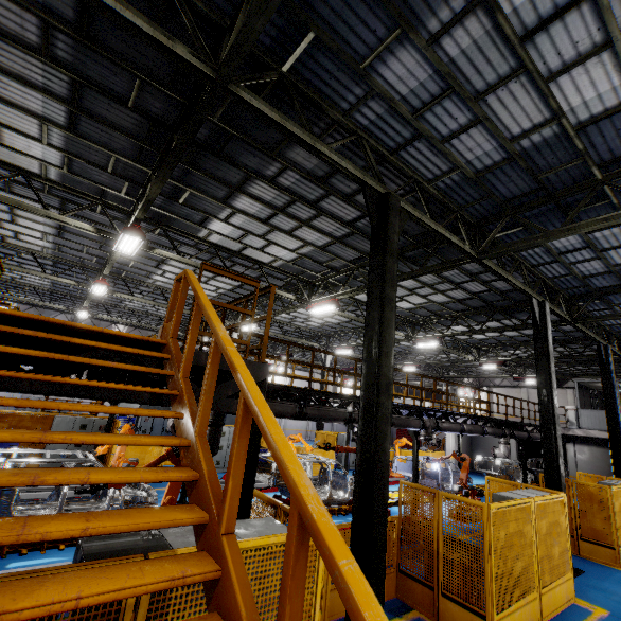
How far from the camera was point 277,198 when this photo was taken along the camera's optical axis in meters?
9.65

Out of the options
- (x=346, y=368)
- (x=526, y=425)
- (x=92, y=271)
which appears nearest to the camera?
(x=92, y=271)

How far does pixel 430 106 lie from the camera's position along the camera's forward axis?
6193 mm

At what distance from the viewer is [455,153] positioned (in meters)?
7.29

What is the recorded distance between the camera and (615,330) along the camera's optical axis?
1743 cm

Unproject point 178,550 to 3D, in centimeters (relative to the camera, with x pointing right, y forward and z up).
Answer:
(-116, 302, -212)

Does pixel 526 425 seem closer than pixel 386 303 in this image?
No

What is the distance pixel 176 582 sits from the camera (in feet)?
6.16

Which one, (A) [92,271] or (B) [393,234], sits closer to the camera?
(B) [393,234]

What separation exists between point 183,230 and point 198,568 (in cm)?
1172

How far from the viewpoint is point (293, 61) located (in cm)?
569

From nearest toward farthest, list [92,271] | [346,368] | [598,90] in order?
[598,90] → [92,271] → [346,368]

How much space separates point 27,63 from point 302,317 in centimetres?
1704

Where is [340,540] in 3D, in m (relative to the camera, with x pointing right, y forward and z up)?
(0.13, 1.49, -1.01)

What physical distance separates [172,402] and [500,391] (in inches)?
1588

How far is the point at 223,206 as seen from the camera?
10.2 metres

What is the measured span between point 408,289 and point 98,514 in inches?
568

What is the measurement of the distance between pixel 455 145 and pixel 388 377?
5065 millimetres

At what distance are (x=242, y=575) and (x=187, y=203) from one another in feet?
33.8

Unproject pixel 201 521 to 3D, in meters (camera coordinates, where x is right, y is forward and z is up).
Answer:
(-0.73, 2.29, -1.41)

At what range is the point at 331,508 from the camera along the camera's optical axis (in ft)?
40.6

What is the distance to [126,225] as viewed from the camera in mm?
11016

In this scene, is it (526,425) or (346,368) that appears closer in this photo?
(526,425)
